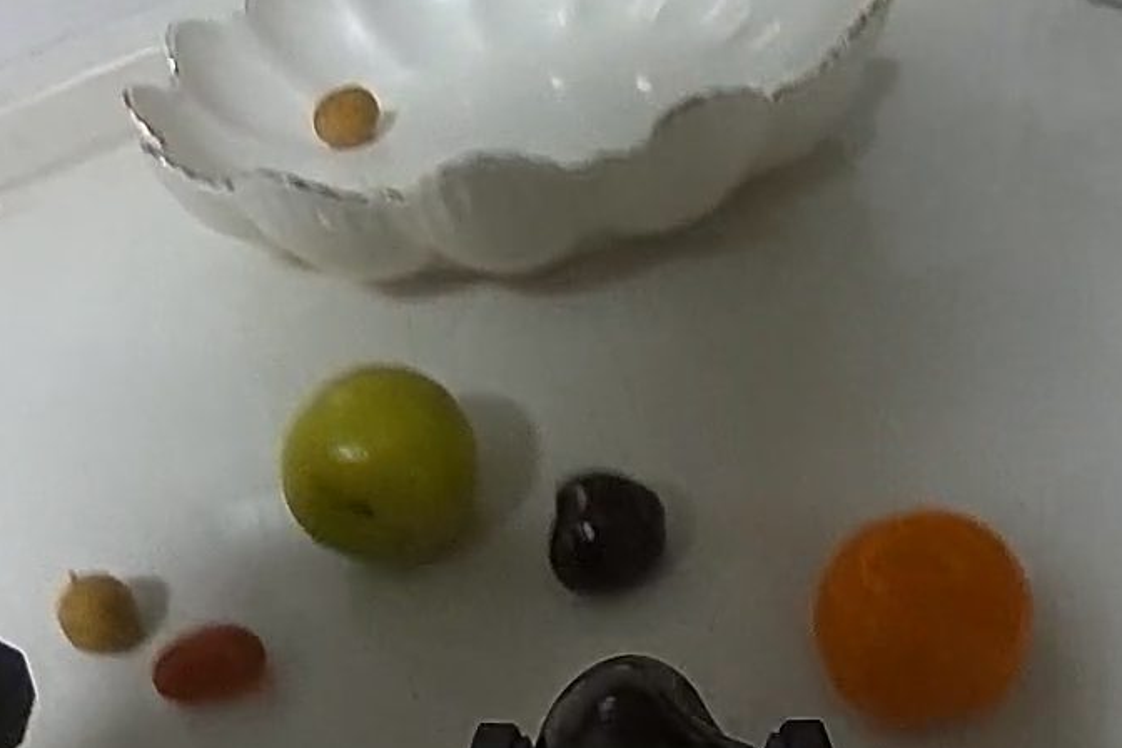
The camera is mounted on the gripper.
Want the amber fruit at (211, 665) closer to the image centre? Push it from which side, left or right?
Left.
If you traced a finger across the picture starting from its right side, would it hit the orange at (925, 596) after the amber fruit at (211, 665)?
No.
